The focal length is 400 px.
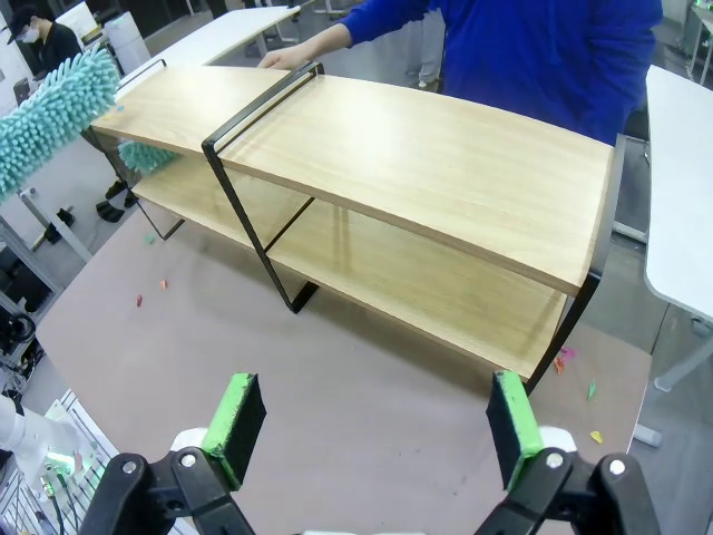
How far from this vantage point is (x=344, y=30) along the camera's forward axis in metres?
0.700

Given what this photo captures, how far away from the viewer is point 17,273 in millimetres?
1971

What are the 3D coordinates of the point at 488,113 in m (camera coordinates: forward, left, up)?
(0.410, -0.147, 0.181)

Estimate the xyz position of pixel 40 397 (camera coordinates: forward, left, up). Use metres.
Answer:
(1.678, 1.774, -0.686)

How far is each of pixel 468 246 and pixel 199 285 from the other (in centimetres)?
61.5

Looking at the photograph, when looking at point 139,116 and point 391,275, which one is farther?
point 139,116

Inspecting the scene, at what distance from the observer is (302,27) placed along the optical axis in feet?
11.623

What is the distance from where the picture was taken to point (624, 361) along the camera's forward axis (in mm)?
534

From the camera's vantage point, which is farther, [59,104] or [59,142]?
[59,142]

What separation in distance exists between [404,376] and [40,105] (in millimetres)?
672

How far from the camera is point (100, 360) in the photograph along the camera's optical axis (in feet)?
2.298

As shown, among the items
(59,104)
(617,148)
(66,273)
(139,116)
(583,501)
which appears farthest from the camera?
(66,273)

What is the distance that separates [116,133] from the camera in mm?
551

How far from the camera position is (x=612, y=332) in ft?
4.038

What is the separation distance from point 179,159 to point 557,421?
0.850 m

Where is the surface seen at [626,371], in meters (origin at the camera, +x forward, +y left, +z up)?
(0.524, -0.426, -0.153)

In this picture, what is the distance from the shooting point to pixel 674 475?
89.3 cm

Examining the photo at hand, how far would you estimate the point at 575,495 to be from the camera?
0.252ft

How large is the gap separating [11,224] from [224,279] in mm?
3600

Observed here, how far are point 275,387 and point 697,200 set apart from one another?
100.1 centimetres

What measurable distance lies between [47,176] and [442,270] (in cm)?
418.6

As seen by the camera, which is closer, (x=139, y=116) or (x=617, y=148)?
(x=617, y=148)

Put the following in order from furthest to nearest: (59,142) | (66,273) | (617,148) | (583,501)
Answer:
(66,273) > (59,142) > (617,148) > (583,501)
